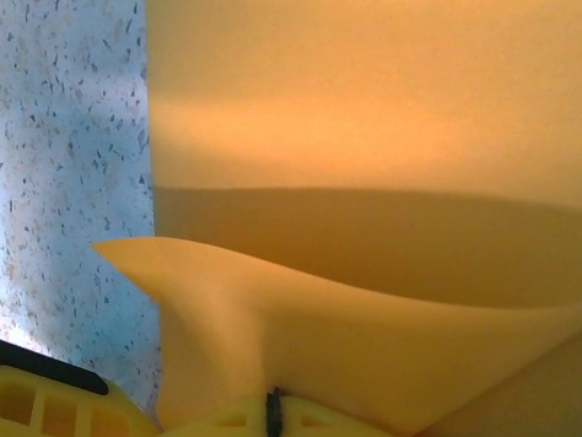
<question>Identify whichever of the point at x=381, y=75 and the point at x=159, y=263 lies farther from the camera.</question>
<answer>point at x=159, y=263</answer>
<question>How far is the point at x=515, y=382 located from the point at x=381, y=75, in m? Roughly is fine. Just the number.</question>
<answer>0.05</answer>
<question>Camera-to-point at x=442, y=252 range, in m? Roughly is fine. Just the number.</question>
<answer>0.07</answer>
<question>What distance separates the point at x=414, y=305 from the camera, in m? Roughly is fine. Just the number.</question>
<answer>0.07</answer>
